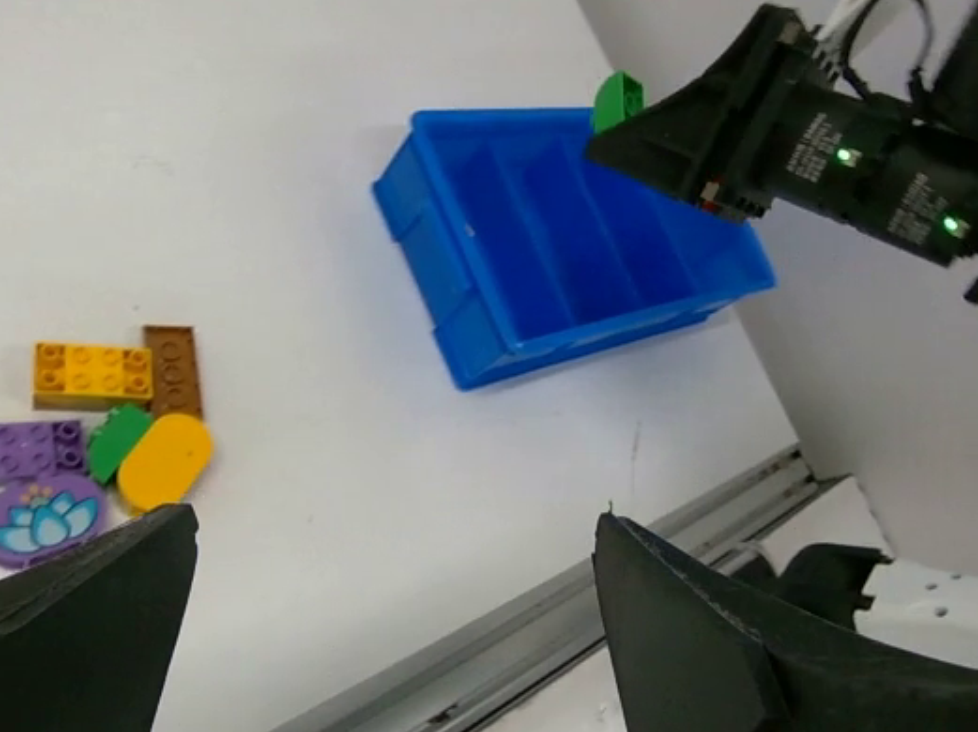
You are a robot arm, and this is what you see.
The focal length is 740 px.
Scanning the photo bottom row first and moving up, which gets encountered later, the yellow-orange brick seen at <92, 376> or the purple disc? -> the yellow-orange brick
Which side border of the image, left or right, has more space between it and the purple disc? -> right
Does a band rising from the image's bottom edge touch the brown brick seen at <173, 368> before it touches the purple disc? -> no
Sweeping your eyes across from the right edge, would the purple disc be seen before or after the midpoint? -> after
